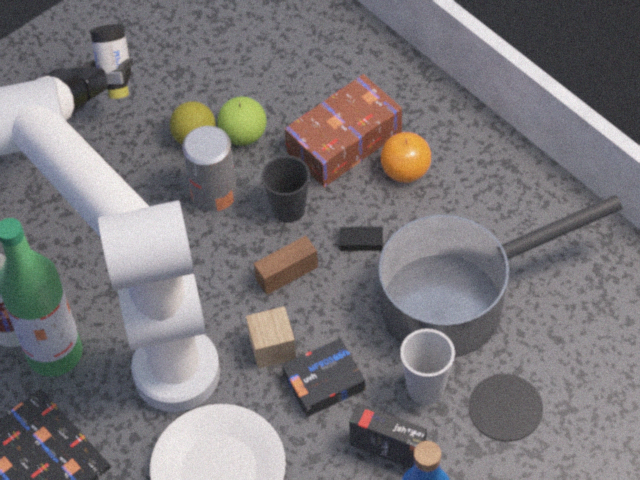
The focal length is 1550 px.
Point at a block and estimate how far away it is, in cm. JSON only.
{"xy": [286, 265], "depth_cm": 210.6}
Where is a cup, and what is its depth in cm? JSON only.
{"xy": [286, 187], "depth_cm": 220.1}
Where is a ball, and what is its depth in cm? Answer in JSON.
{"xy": [189, 119], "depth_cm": 222.2}
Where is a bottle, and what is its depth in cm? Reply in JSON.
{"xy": [111, 54], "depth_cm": 219.8}
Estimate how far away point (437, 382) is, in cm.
196.8
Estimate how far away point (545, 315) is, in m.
2.097
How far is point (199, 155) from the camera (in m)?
2.113
